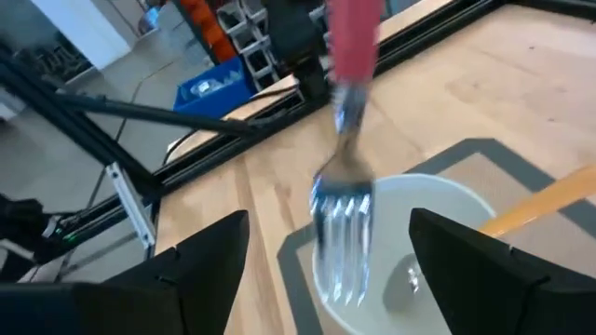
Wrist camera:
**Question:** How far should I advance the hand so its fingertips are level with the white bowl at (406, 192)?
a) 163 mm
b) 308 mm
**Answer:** a)

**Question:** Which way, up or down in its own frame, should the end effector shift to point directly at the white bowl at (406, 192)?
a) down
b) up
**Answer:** a)

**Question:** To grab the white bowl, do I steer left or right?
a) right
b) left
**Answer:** a)

